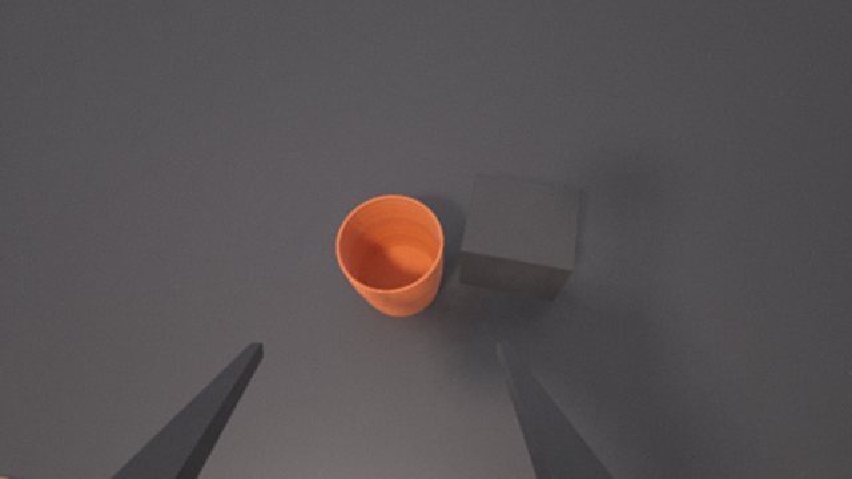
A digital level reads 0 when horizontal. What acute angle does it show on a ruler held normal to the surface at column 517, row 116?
90°
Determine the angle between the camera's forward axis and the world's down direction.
25°
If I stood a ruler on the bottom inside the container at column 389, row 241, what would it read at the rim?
67 millimetres
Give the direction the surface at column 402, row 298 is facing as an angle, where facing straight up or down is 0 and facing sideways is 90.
89°
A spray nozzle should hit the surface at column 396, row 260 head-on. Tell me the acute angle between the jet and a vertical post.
0°
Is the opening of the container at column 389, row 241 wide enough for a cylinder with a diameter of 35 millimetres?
Yep
